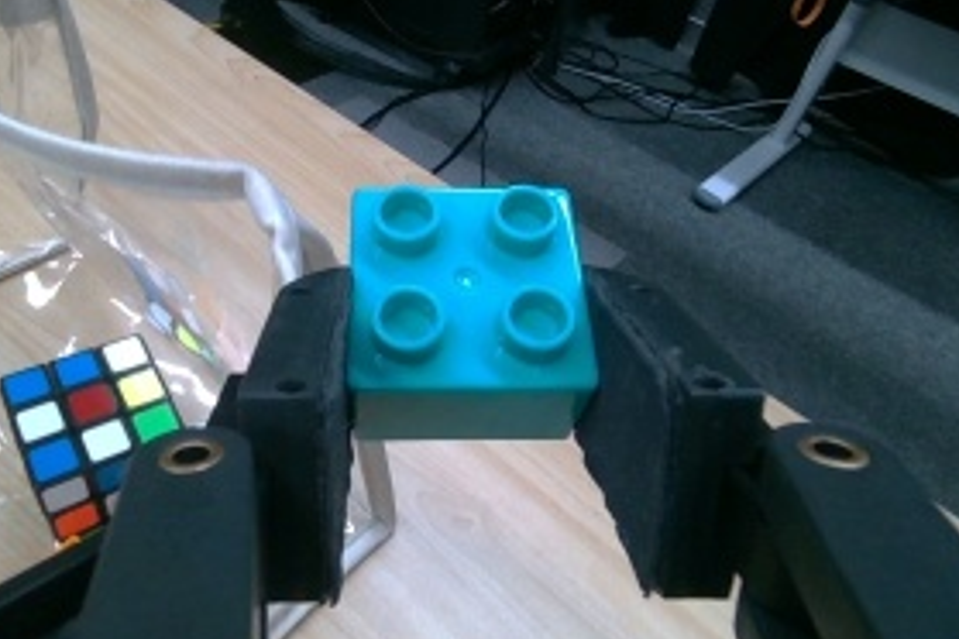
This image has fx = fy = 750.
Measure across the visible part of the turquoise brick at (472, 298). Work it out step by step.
Actual size ~ 3.6 cm
Opposite edges: (472, 190), (472, 438)
Size in the image = 438 - 190 = 248 px
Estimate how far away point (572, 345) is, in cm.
9.4
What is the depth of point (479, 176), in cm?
161.3
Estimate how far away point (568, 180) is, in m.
1.65
